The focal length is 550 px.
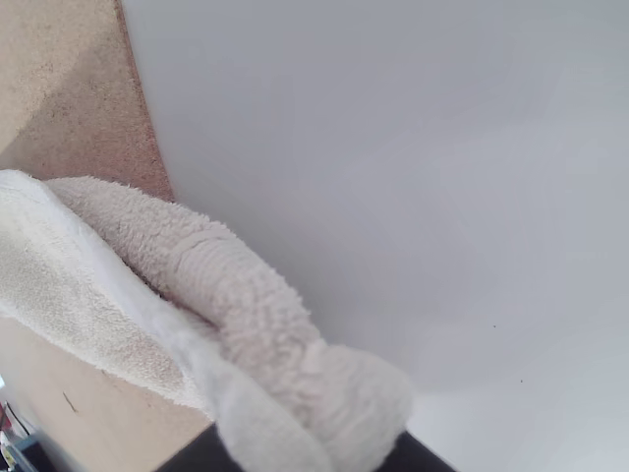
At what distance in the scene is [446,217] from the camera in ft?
0.368

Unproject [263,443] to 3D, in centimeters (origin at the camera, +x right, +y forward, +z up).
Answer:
(-0.7, 6.1, -2.3)

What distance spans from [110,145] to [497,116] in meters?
0.139

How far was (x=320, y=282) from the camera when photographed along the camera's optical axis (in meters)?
0.143

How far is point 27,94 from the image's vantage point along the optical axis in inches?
8.57

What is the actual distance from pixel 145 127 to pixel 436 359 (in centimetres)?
11.3

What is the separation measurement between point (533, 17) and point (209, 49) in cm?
8.6

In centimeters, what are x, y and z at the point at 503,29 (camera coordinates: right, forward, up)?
(3.3, 8.7, 4.0)

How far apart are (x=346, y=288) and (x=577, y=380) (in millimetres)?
64

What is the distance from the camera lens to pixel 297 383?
0.082 metres

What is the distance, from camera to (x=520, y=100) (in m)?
0.091

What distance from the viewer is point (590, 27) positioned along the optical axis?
7.6cm

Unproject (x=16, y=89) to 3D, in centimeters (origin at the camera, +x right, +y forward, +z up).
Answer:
(-15.9, 22.6, 8.2)

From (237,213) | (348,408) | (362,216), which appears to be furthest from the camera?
(237,213)

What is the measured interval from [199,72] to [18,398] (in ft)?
2.172

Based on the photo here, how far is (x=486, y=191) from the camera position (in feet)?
0.340

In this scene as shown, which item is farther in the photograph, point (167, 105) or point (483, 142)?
point (167, 105)

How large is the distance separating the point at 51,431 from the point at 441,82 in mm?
589

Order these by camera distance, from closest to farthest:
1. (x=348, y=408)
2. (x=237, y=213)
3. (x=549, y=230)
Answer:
1. (x=348, y=408)
2. (x=549, y=230)
3. (x=237, y=213)

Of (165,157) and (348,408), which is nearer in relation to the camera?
(348,408)

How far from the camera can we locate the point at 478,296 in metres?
0.115

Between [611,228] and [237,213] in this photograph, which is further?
[237,213]

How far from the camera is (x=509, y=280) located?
10.8 cm
